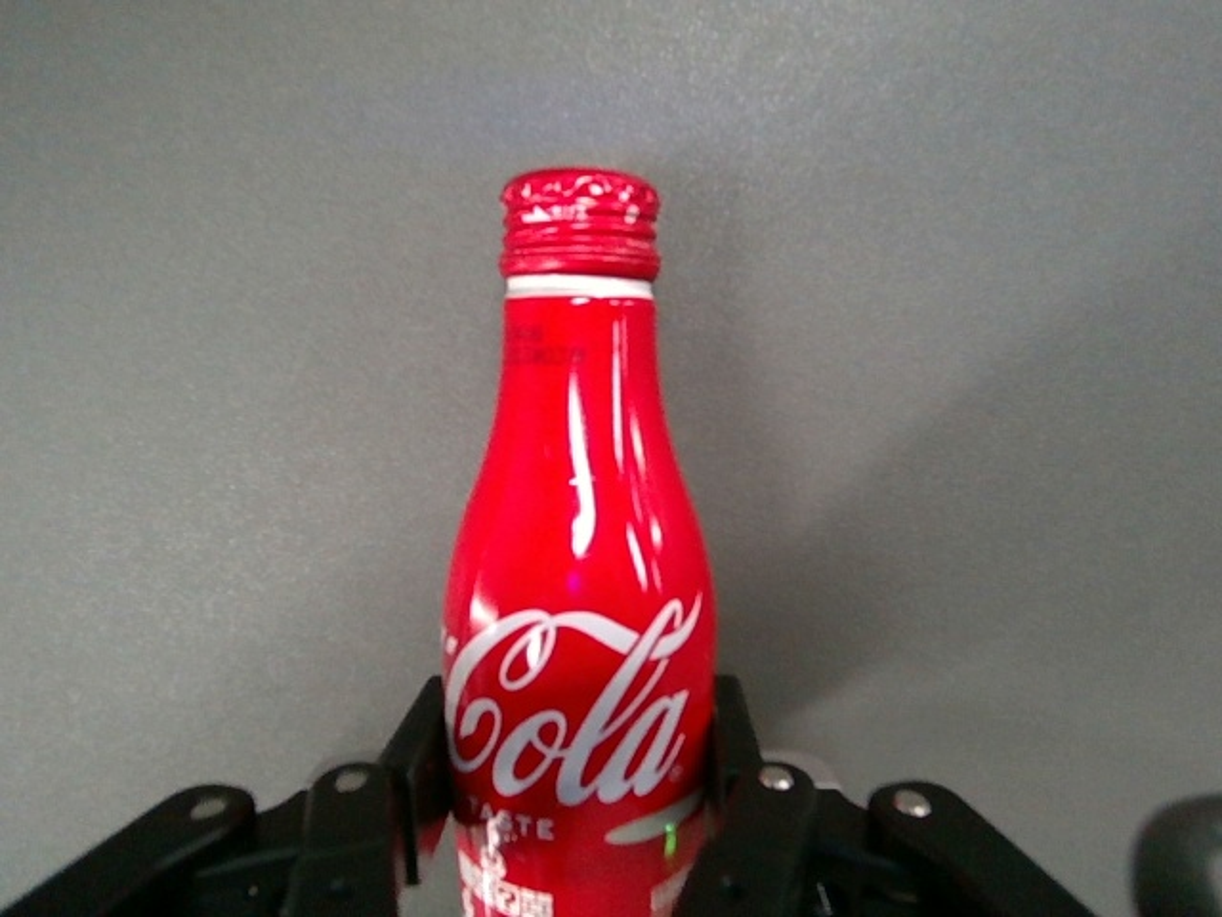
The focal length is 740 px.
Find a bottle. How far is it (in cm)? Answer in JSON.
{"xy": [579, 629], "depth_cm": 11.6}
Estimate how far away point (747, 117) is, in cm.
15.1
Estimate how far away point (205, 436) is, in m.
0.162
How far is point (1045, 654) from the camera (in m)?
0.165
